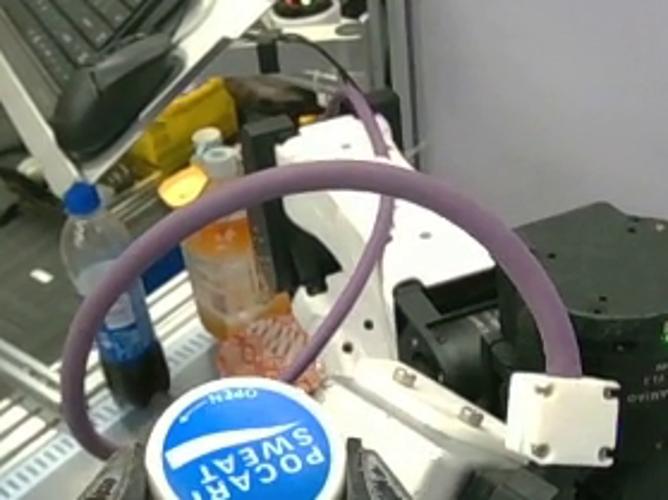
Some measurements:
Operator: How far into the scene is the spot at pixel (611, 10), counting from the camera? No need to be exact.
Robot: Estimated at 66 centimetres.
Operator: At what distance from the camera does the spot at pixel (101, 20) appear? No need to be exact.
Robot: Estimated at 71 centimetres.
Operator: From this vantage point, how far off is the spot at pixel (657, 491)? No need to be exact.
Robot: Estimated at 28 centimetres.
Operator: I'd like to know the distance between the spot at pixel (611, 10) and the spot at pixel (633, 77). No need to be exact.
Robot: About 5 centimetres, straight-line.
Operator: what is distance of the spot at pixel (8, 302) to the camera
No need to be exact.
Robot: That's 233 centimetres.
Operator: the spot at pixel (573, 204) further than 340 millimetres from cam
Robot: Yes
